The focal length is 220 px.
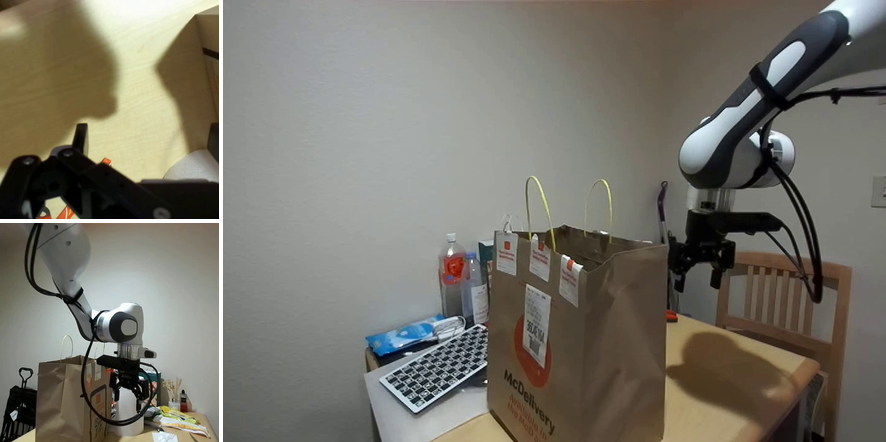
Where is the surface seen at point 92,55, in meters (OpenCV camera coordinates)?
(-0.029, -0.091, 0.377)

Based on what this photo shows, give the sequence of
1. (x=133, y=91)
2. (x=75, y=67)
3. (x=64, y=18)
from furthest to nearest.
1. (x=133, y=91)
2. (x=75, y=67)
3. (x=64, y=18)

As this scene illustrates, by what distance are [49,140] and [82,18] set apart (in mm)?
236

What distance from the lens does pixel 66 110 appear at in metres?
0.416

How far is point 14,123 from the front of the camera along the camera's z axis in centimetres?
41.8

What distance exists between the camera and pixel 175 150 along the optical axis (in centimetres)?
47.7

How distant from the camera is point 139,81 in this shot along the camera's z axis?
0.404 m

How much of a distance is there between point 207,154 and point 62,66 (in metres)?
0.344

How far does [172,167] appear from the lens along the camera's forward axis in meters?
0.494

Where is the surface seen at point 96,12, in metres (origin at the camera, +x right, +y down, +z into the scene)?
(-0.021, -0.152, 0.349)

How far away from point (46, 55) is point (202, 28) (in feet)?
0.834

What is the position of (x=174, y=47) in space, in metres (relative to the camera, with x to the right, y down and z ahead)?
(0.111, -0.106, 0.383)

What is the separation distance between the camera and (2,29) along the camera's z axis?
34.6cm

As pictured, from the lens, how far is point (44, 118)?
1.374 ft

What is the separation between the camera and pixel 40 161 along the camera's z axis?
108 mm

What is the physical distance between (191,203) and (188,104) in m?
0.372

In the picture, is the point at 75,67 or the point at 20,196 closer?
the point at 20,196

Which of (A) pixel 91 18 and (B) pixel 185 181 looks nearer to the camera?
(B) pixel 185 181

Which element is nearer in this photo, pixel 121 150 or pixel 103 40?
pixel 103 40

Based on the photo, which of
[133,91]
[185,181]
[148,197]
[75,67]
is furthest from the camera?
[133,91]

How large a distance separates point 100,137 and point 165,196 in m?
0.363

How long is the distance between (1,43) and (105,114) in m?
0.213

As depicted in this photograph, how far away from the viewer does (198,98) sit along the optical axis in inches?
16.84
